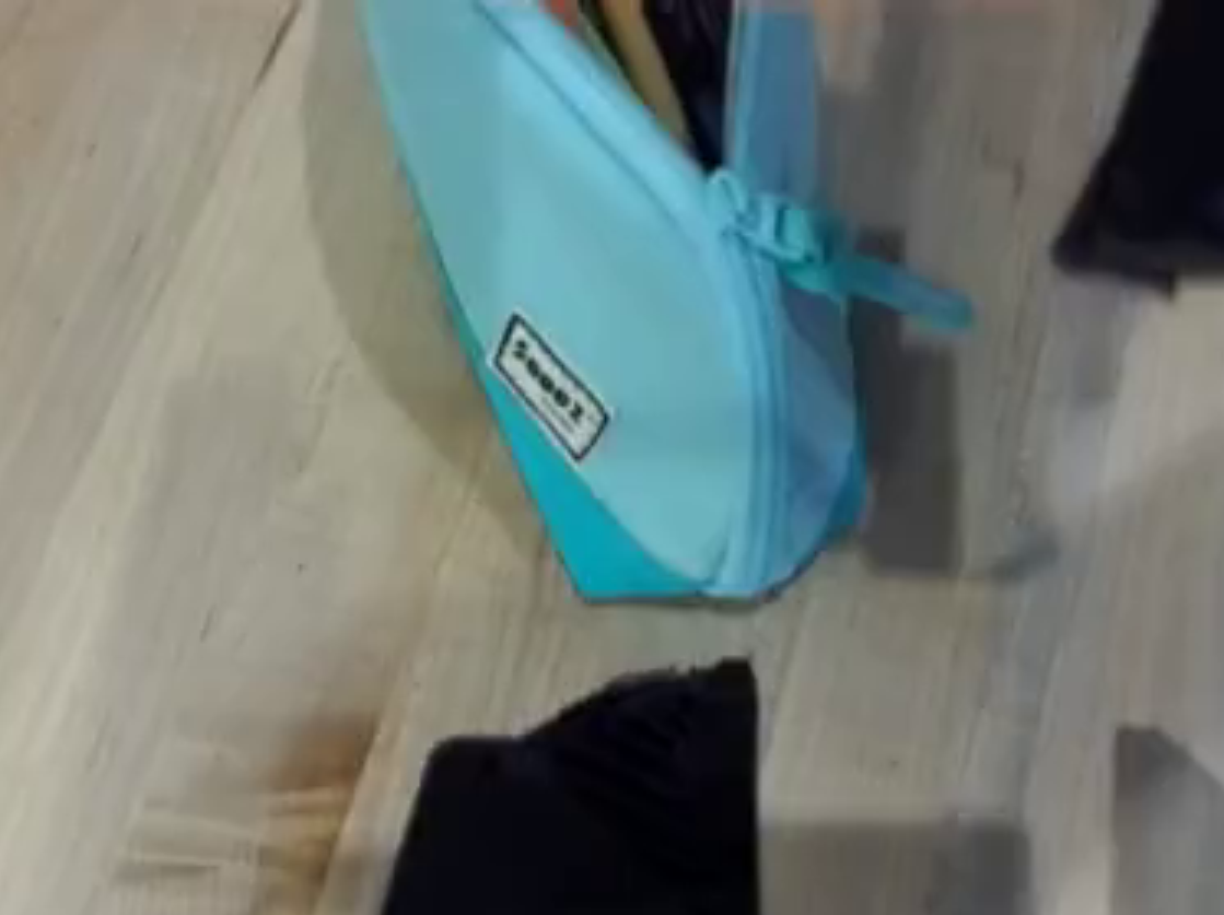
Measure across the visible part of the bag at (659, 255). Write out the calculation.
Actual span ≈ 8.9 cm
Edge pixels: (465, 341), (816, 187)
Span in the image = √((816 − 465)² + (341 − 187)²) = 383 px
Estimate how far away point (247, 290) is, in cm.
31.3
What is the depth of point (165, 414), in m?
0.303
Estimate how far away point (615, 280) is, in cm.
24.1
